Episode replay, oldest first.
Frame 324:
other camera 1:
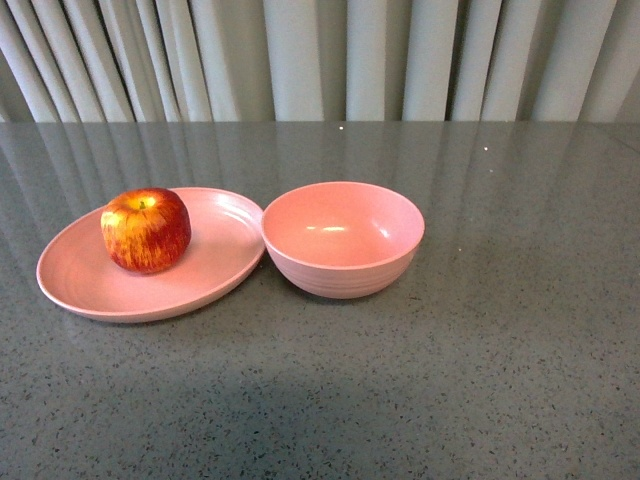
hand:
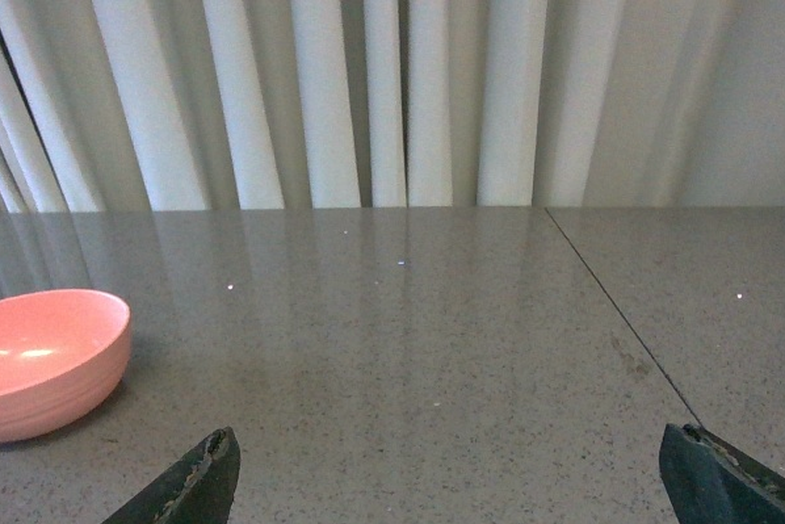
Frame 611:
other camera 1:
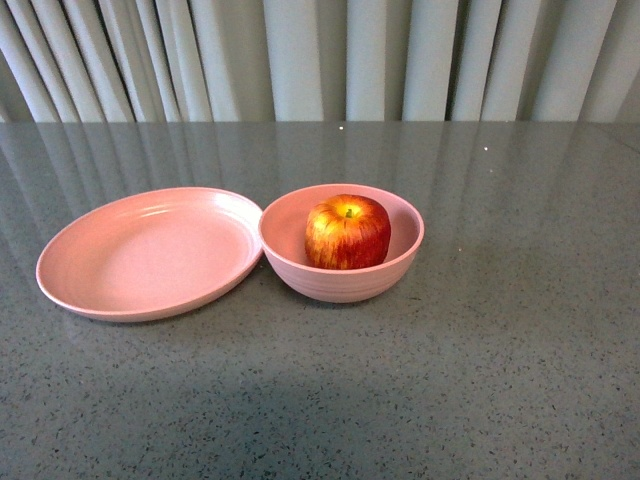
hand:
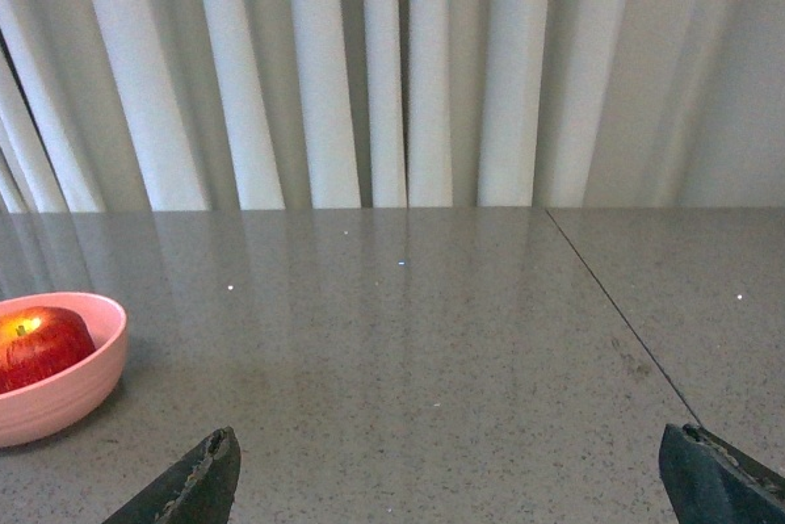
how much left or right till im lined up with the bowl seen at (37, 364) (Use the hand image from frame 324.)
About 11 in left.
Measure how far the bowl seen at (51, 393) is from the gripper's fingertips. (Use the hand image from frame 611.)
About 11 in straight-line.
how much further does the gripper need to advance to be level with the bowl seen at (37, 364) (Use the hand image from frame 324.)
About 9 in along the axis.
